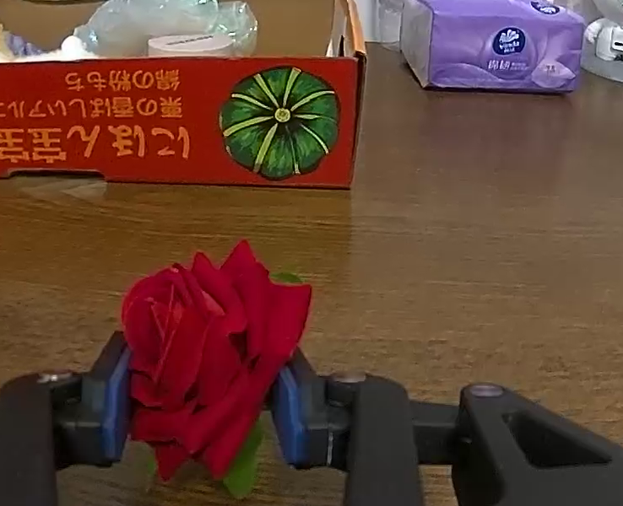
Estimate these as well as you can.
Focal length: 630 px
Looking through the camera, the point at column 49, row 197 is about 31 centimeters away.
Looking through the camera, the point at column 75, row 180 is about 33 centimeters away.
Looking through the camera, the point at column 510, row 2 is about 46 centimeters away.
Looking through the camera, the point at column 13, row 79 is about 29 centimeters away.
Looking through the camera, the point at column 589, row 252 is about 29 centimeters away.
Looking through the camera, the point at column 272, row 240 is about 29 centimeters away.
